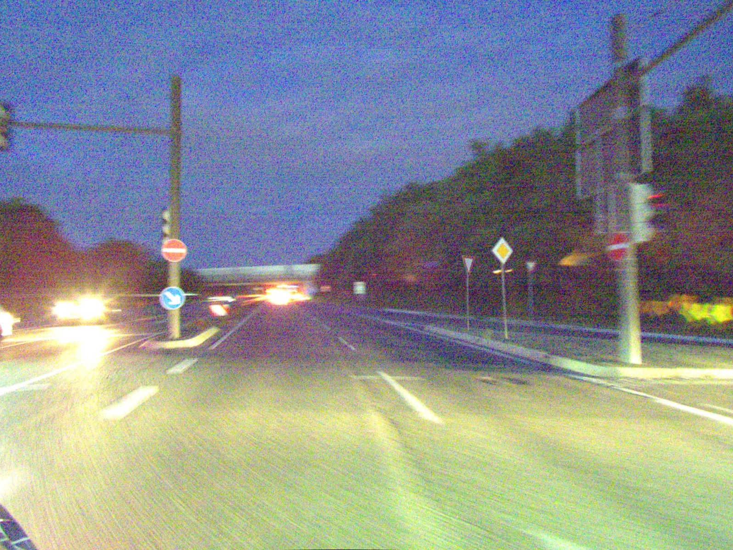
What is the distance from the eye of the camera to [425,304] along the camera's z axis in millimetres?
43040

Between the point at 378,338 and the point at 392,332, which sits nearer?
the point at 378,338

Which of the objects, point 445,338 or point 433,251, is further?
point 433,251

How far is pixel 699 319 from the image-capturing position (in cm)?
2179

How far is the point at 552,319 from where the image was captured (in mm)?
27332

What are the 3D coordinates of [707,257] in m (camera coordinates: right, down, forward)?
(15.60, -0.79, 21.69)

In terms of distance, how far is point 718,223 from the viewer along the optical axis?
74.0 feet

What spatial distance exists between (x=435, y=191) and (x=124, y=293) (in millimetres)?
49737

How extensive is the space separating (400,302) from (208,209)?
39.5 m

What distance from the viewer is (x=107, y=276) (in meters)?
63.5

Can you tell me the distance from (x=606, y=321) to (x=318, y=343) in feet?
59.0

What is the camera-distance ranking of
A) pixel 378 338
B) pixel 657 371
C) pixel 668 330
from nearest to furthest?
pixel 657 371, pixel 378 338, pixel 668 330

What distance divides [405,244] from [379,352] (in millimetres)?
40190

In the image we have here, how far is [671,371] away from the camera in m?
8.62

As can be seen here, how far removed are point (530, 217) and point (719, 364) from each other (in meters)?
27.5

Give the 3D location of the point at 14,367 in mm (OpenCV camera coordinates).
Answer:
(-7179, 1839, 9024)

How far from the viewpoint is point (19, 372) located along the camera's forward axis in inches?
330

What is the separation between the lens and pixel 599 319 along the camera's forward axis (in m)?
25.2

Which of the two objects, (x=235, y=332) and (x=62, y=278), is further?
(x=62, y=278)

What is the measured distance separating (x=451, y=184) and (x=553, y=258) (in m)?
29.6

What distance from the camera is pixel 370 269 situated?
192 ft

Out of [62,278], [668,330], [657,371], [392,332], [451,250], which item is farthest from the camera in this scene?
[62,278]

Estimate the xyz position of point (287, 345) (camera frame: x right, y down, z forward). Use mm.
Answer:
(-2229, 1933, 12786)
